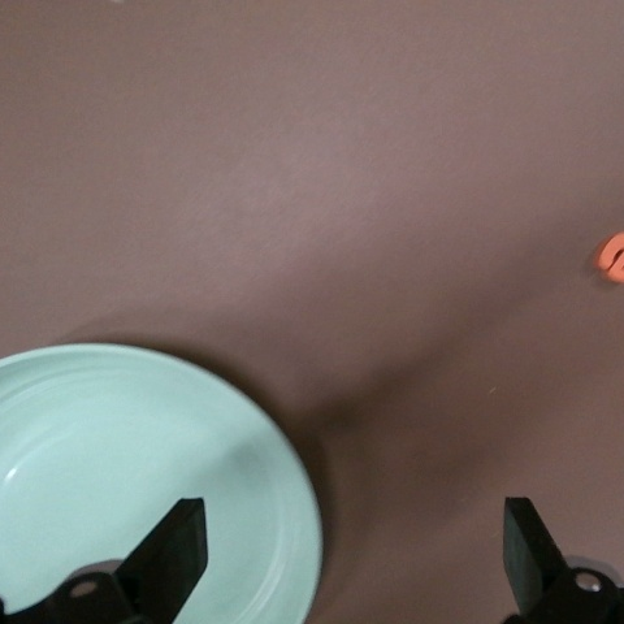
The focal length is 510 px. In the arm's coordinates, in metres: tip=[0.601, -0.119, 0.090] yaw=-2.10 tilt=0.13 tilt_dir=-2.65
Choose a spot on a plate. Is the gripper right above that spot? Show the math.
Plate: at (91, 436)
Going straight down, the gripper lands at: (347, 409)
Offset right in the image ≈ -0.123 m
Offset up in the image ≈ -0.005 m
Image right, in the arm's axes = (cos(yaw), sin(yaw)) = (cos(-2.10), sin(-2.10)) = (-0.505, -0.863)
Image up, in the arm's axes = (-sin(yaw), cos(yaw)) = (0.863, -0.505)
Move = offset right · image right + offset up · image up = -0.123 · (-0.505, -0.863) + (-0.005) · (0.863, -0.505) = (0.058, 0.109) m
Target = tip + move = (0.601, -0.119) + (0.058, 0.109) = (0.659, -0.010) m
Length of the move = √(0.058² + 0.109²) = 0.123 m
Lined up (within 0.02 m)? 0.123 ≥ 0.02, so no
